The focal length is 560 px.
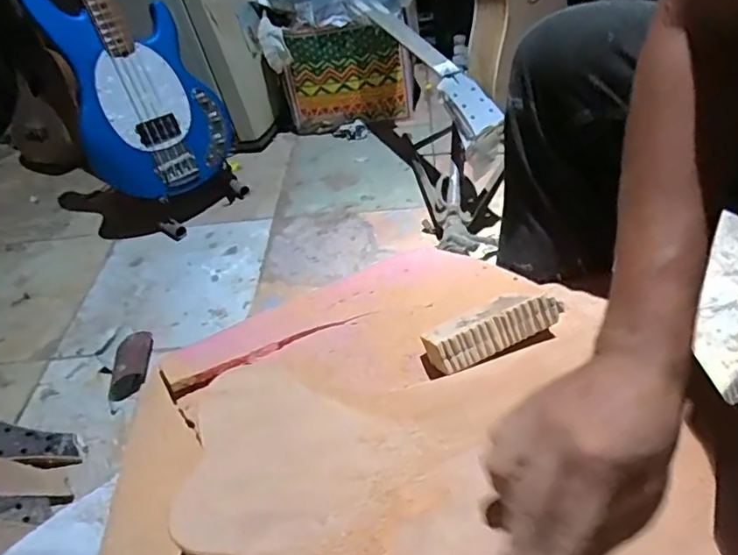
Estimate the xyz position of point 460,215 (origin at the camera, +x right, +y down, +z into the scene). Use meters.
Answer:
(0.193, -0.129, 1.173)

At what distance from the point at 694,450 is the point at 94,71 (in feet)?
4.118

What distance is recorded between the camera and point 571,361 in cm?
43.1

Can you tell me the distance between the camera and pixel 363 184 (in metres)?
1.440

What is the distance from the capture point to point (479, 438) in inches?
15.33

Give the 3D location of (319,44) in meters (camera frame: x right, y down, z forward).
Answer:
(-0.120, -0.571, 1.413)

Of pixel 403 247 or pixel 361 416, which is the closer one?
pixel 361 416

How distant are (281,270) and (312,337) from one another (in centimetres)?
72.1

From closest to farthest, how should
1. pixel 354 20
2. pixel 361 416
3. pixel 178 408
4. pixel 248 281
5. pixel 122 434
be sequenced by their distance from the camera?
pixel 361 416 < pixel 178 408 < pixel 122 434 < pixel 248 281 < pixel 354 20

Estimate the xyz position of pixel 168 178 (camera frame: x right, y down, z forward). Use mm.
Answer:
(-457, -225, 1328)

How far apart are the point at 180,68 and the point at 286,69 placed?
0.273 m

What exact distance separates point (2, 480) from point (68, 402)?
0.181m

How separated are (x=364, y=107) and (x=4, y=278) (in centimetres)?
97.6

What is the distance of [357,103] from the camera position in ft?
5.087

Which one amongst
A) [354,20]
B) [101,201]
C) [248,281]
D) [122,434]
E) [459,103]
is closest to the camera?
[122,434]

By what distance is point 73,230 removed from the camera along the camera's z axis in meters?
1.470

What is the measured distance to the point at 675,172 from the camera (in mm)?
344

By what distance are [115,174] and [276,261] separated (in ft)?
1.337

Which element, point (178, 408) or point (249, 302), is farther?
point (249, 302)

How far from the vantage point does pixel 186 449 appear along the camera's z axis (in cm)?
48.5

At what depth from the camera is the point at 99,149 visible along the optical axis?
1309 mm

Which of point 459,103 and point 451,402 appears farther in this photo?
point 459,103

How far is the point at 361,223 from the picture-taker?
131.7 cm
